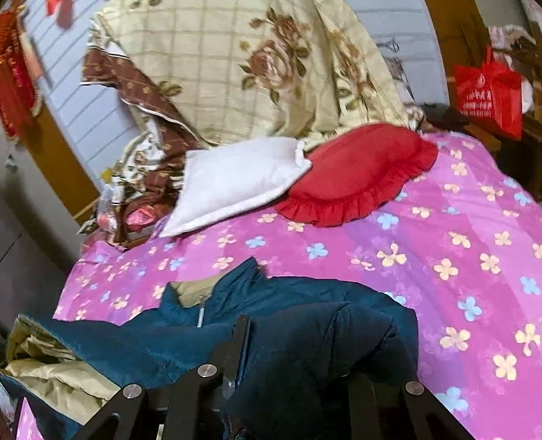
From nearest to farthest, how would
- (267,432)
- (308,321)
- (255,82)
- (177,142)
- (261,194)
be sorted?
(267,432)
(308,321)
(261,194)
(255,82)
(177,142)

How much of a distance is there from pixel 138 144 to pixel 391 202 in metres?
0.92

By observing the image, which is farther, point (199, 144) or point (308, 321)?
point (199, 144)

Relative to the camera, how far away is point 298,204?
52.5 cm

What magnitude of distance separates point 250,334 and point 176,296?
0.39m

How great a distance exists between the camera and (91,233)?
2.953 ft

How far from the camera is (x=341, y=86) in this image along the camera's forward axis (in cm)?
73.8

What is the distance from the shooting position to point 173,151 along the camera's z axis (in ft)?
2.80

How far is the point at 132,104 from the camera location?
72.8cm

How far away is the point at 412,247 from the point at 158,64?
912 millimetres

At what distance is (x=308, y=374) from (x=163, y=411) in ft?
0.16

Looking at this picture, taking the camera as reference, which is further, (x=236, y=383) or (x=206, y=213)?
(x=206, y=213)

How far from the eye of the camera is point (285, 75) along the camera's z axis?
0.71m

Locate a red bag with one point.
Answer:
(490, 92)

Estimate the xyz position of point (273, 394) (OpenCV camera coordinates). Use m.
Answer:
(0.001, 0.051, 0.059)

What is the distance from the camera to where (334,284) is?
0.32m

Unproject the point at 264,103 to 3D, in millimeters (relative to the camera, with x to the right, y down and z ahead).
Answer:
(-21, -405, 786)

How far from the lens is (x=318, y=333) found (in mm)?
81
